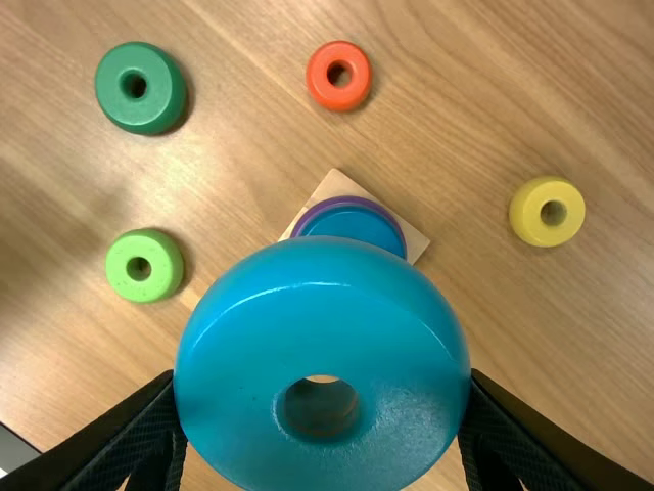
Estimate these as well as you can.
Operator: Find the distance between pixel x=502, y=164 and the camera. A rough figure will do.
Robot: Roughly 28 centimeters from the viewpoint.
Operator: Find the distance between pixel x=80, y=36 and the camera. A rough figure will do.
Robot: Roughly 27 centimeters from the viewpoint.
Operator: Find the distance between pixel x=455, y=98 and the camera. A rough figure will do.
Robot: Roughly 27 centimeters from the viewpoint.
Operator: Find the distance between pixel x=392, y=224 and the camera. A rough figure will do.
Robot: Roughly 24 centimeters from the viewpoint.
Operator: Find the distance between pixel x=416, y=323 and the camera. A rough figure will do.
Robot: Roughly 7 centimeters from the viewpoint.
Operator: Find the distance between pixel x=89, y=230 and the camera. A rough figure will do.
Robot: Roughly 29 centimeters from the viewpoint.
